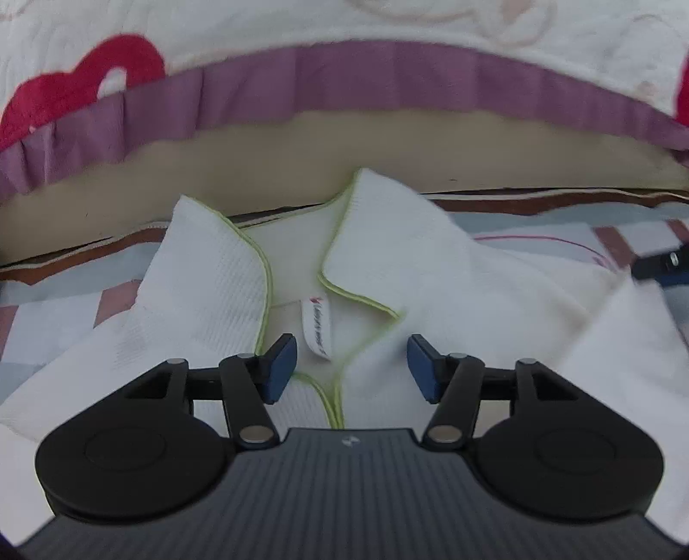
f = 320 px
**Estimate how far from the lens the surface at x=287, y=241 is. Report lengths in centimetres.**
21.4

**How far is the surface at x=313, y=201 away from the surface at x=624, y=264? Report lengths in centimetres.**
28.5

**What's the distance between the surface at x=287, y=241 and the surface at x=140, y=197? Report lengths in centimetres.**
14.1

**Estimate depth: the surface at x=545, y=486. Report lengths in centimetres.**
4.0

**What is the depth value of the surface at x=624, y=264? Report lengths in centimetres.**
20.8

